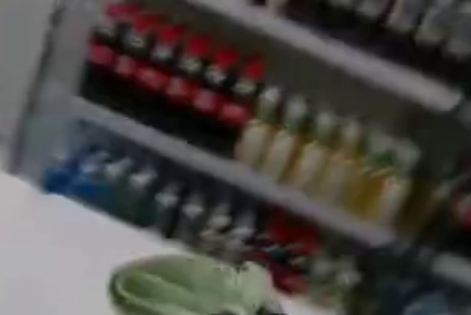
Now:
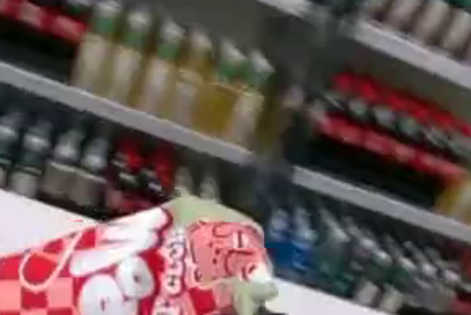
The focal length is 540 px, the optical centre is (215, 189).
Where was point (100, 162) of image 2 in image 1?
[246, 233]
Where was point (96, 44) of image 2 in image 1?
[257, 128]
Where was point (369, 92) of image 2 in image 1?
out of view
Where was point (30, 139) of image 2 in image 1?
[186, 208]
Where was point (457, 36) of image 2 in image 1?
out of view
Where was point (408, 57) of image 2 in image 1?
out of view
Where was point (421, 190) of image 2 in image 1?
out of view
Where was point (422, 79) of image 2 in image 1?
out of view
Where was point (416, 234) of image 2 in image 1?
out of view
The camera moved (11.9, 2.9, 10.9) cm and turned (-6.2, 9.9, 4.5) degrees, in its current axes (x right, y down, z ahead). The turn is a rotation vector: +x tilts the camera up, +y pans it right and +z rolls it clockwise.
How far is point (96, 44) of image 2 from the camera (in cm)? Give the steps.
Same point in image 1: (257, 128)
Lens distortion: small
Without the rotation = (257, 128) rotated by (6.2, -9.9, -4.5) degrees = (156, 68)
Parallax in x = 156 − 96 = 60 px
Pixels from centre = 156 − 215 = -59 px
Depth = (focal length × move right − pixels from centre × move ahead) ÷ parallax = (540 × 11.9 − (-59) × 10.9) ÷ 60 = (6426 − (-643.1)) ÷ 60 = 7069.1 ÷ 60 = 117.8 cm
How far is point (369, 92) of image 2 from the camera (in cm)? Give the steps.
Same point in image 1: out of view, so can't triangulate
Estimated depth ≈ 128.4 cm
